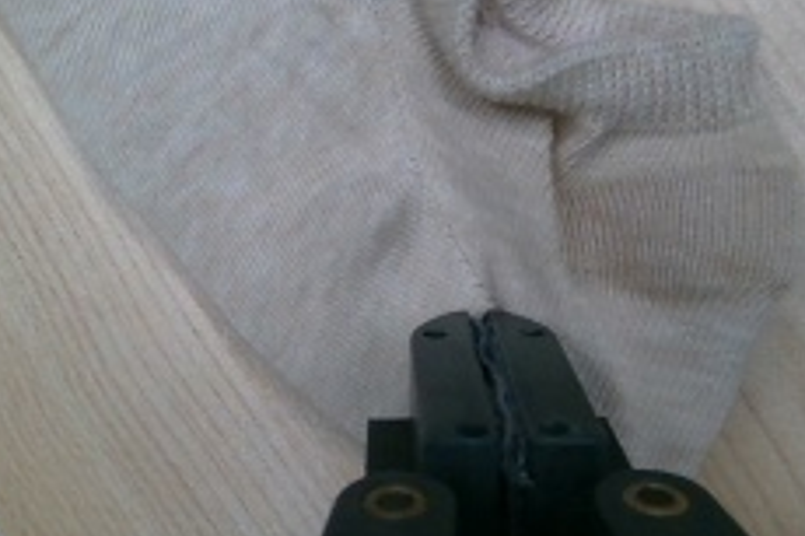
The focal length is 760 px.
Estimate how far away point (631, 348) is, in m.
0.109
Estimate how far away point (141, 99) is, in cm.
12.2
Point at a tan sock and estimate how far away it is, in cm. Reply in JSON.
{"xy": [411, 138], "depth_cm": 11.5}
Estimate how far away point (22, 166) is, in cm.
12.5
